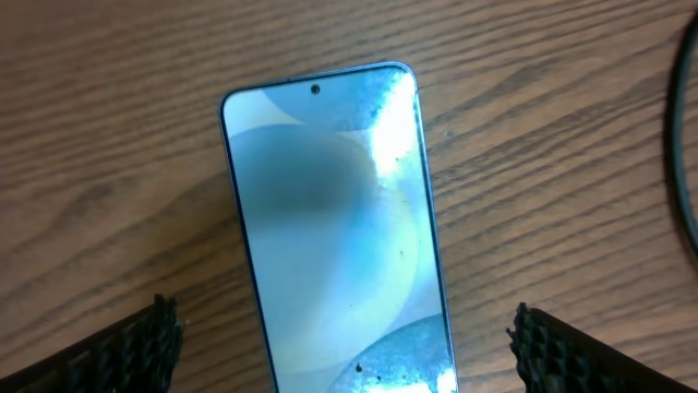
Q1. how far is the phone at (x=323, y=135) in front of gripper along the direction its pointing
(A) 2.4 inches
(B) 4.5 inches
A1. A

Q2. To get the tool pointing straight at the phone, which way do I go and by how much?
(A) left by 0.4 inches and up by 1.3 inches
(B) left by 0.4 inches and down by 1.3 inches
A2. A

